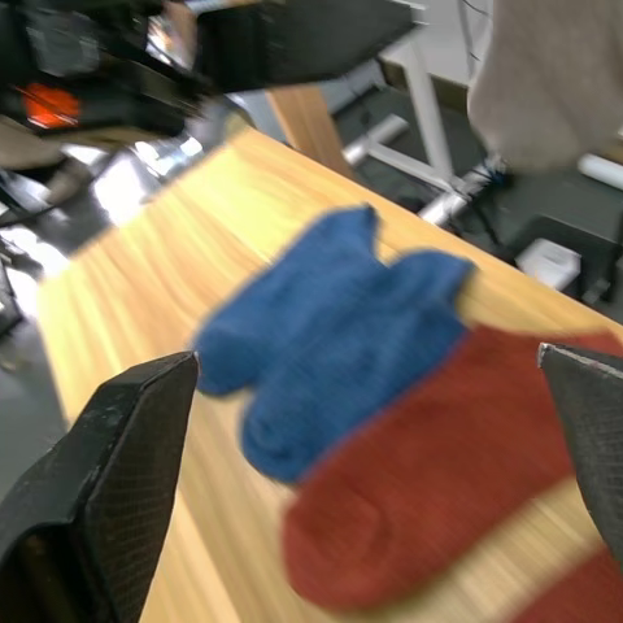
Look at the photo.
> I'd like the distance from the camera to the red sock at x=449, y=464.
I'd say 0.242 meters.
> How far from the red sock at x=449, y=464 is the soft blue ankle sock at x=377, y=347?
About 0.081 meters apart.
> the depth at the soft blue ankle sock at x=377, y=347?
The soft blue ankle sock at x=377, y=347 sits about 0.296 meters away.
